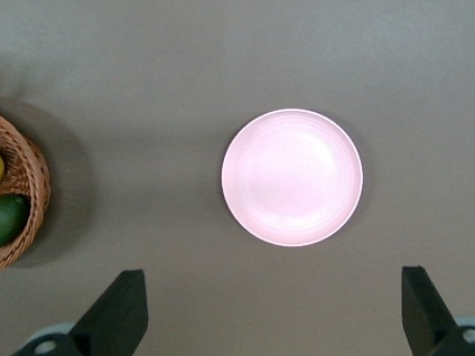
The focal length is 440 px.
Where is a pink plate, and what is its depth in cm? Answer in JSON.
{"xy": [291, 177], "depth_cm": 62.4}
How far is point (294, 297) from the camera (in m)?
0.651
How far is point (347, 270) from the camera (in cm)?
64.6
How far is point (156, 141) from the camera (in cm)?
62.7
